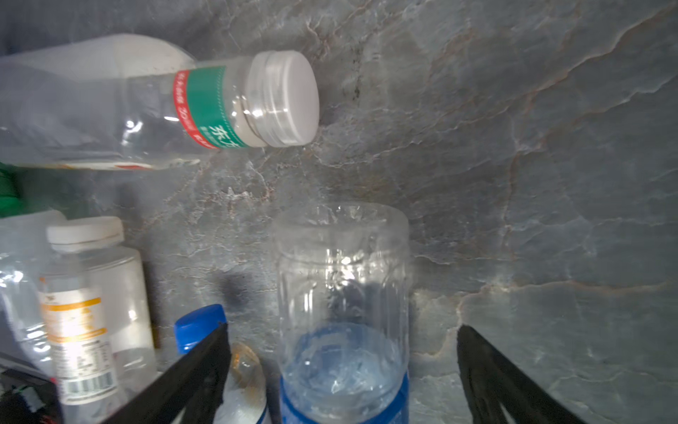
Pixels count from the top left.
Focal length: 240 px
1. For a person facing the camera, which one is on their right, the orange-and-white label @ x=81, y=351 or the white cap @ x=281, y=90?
the orange-and-white label
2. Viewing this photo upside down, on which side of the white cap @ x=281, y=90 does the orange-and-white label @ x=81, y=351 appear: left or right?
right
